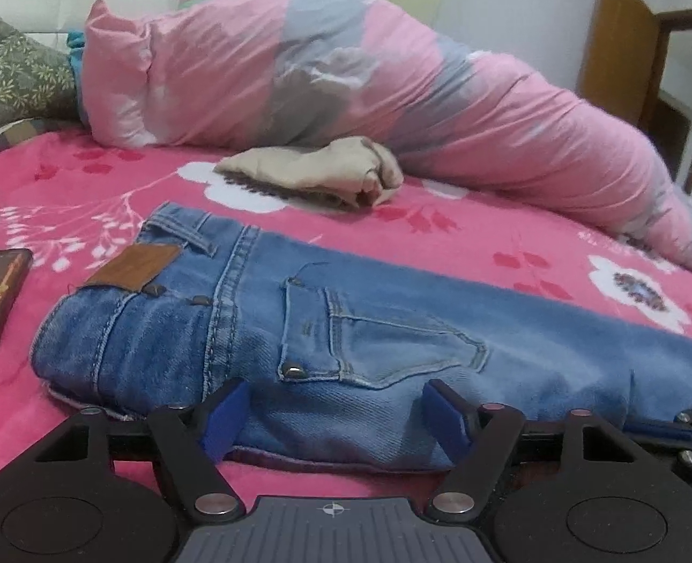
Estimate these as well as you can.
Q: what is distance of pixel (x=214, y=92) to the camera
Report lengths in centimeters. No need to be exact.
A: 53
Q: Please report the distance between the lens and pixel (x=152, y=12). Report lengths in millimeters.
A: 954
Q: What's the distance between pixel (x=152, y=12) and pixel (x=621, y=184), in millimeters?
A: 1386
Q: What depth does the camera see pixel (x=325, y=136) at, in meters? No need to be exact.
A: 0.62
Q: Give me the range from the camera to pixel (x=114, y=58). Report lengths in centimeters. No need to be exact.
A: 44
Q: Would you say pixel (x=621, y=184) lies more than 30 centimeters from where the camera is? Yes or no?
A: yes
